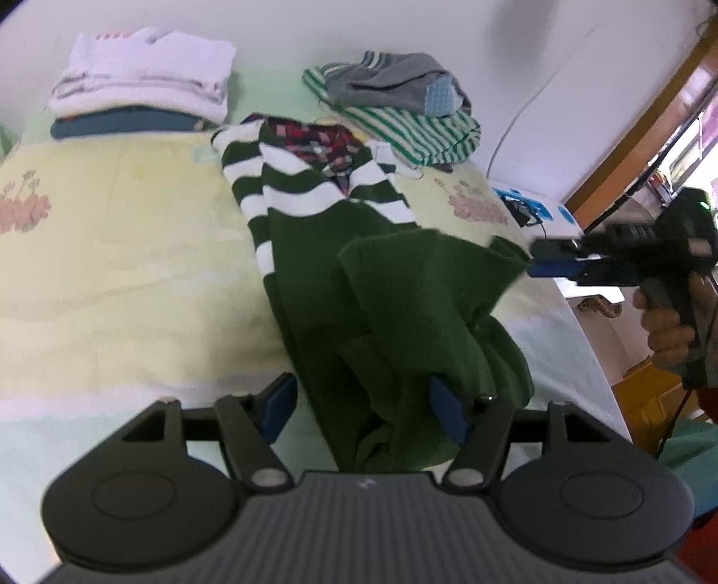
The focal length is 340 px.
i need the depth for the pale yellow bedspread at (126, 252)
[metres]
0.224 m
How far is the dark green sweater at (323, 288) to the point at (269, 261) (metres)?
0.051 m
